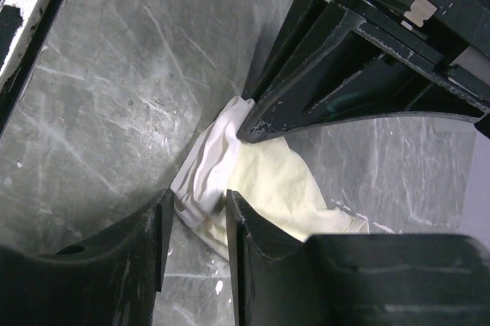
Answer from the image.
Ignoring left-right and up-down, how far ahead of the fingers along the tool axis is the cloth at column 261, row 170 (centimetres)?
3 cm.

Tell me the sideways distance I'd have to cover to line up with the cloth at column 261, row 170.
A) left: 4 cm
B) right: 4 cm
B

